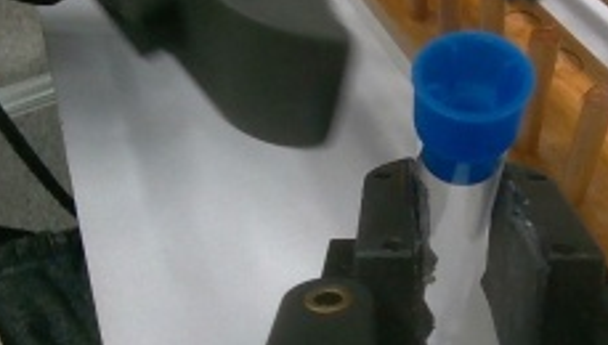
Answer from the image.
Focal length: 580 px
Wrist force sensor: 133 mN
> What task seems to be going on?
Handling a capped tube
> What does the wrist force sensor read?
133 mN
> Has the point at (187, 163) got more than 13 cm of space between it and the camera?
Yes
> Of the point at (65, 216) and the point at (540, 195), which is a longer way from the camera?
Of the point at (65, 216) and the point at (540, 195), the more distant from the viewpoint is the point at (65, 216).
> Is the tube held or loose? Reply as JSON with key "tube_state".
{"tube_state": "held"}
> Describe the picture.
A dark gripper holds a clear tube with a blue top above a white surface, with a wooden rack-like object at the upper right and another dark, blurry object at the top.
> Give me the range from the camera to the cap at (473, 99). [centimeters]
The photo places the cap at (473, 99) at a depth of 6.8 cm.
